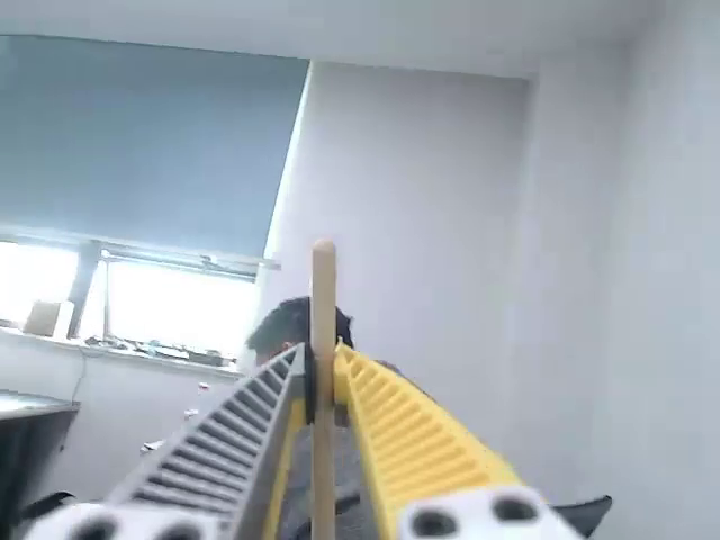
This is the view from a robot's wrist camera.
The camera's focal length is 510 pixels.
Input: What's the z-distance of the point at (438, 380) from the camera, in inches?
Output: Approximately 67 in
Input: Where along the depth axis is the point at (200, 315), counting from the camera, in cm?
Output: Approximately 200 cm
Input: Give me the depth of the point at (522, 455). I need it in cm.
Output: Approximately 152 cm
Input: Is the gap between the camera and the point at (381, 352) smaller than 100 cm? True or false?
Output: False
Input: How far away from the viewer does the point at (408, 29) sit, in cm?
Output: Approximately 177 cm
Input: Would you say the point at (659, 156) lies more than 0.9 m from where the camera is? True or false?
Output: True
